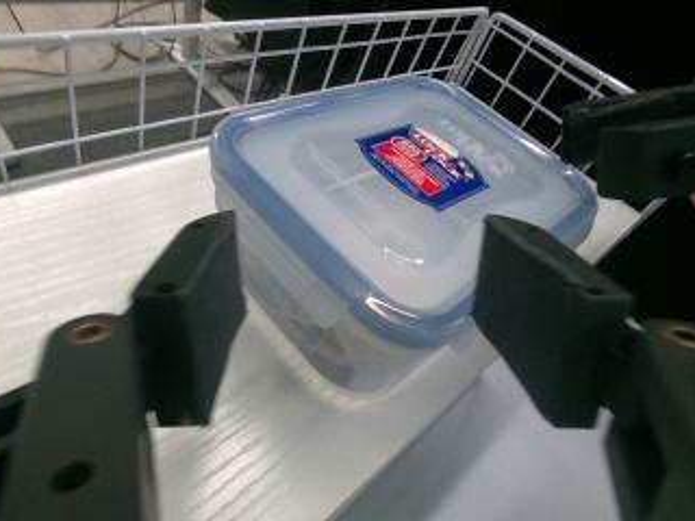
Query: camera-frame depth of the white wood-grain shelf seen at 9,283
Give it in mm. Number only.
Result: 160
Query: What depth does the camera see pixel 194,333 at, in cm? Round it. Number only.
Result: 8
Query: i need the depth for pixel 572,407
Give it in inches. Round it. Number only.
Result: 3
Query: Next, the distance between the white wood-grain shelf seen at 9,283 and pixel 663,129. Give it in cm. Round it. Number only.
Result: 22
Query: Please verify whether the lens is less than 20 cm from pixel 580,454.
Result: Nope
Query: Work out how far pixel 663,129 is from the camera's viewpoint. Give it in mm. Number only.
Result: 144
